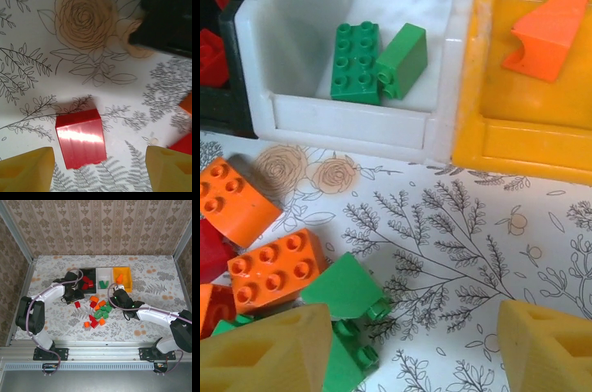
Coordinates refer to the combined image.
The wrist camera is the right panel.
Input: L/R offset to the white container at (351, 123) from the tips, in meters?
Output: 0.034 meters to the left, approximately.
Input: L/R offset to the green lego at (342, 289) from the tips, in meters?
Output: 0.034 meters to the left, approximately.
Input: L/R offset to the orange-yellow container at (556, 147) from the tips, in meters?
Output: 0.074 meters to the right, approximately.
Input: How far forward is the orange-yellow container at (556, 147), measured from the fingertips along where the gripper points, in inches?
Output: 3.4 inches or so.
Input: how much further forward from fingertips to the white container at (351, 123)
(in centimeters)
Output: That'd be 11.0 centimeters.
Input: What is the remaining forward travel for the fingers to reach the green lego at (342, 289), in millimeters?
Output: Roughly 50 millimeters ahead of the tips.
